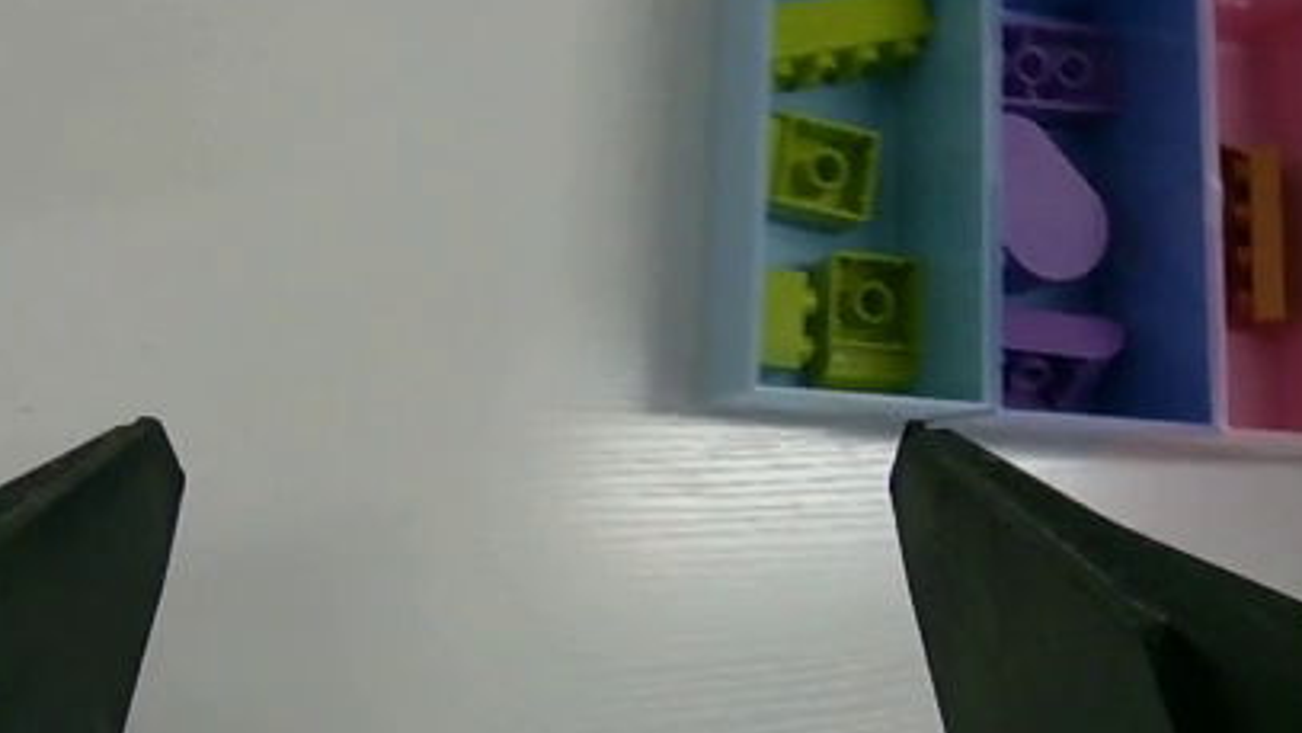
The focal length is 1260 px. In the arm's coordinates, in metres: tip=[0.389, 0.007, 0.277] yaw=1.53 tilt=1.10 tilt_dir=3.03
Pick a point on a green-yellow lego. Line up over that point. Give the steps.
Green-yellow lego: pixel (855, 33)
Going straight down, the gripper lands at: (450, 543)
Offset right in the image ~ 0.130 m
Offset up in the image ~ 0.165 m
Image right, in the arm's axes = (cos(yaw), sin(yaw)) = (cos(1.53), sin(1.53)) = (0.041, 0.999)
Image up, in the arm's axes = (-sin(yaw), cos(yaw)) = (-0.999, 0.041)
Move = offset right * image right + offset up * image up = 0.130 * (0.041, 0.999) + 0.165 * (-0.999, 0.041) = (-0.160, 0.137) m
Target = tip + move = (0.389, 0.007) + (-0.160, 0.137) = (0.229, 0.144) m
Distance to move = sqrt((-0.160)**2 + 0.137**2) = 0.211 m
Lined up before the move (within 0.02 m)? 0.211 >= 0.02, so no
